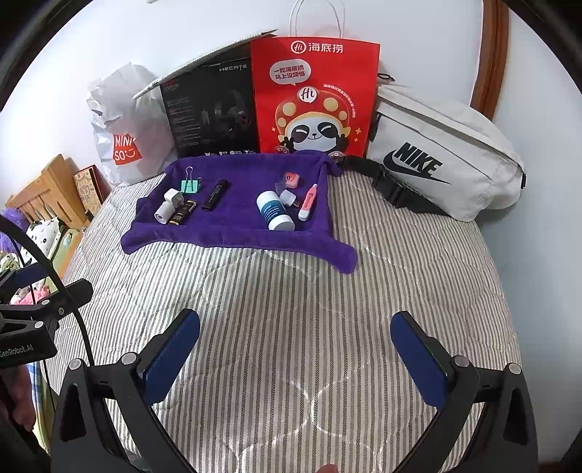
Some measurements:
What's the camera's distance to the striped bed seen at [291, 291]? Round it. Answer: roughly 0.29 m
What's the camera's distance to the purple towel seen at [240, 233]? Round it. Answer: roughly 0.30 m
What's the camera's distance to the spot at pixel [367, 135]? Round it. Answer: roughly 0.41 m
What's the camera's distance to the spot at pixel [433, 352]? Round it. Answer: roughly 0.07 m
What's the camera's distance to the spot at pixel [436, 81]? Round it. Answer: roughly 0.35 m
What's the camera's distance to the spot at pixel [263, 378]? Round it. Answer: roughly 0.22 m
